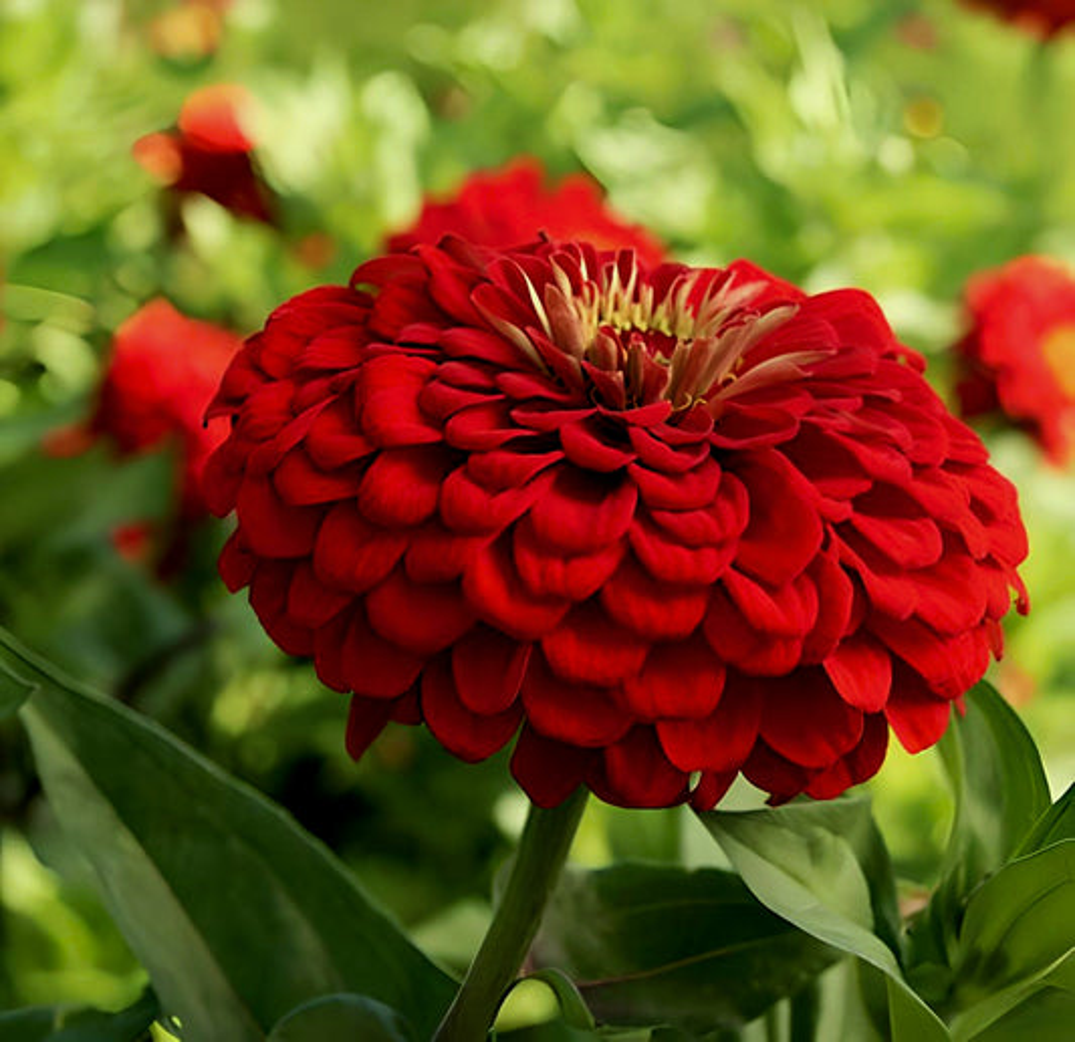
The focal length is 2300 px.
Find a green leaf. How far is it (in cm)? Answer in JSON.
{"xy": [674, 948], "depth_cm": 31.7}
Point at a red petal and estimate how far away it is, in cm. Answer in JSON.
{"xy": [777, 521], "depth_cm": 26.1}
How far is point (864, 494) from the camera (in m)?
0.274
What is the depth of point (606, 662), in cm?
25.1
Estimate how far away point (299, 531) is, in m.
0.266
